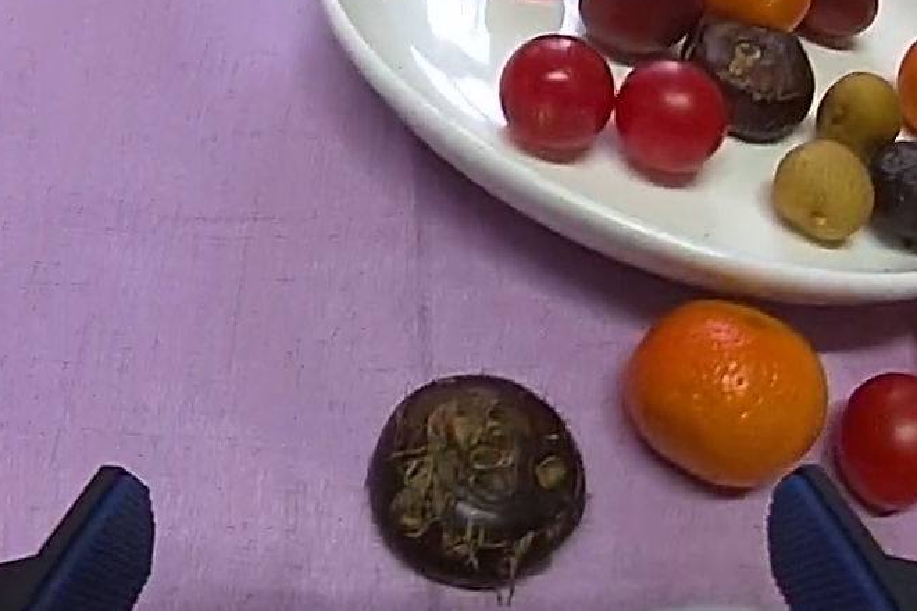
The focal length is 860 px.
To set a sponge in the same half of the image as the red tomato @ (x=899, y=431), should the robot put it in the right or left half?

right

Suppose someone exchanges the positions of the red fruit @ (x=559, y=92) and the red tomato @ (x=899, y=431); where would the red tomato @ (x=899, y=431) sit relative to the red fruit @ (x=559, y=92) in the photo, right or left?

left

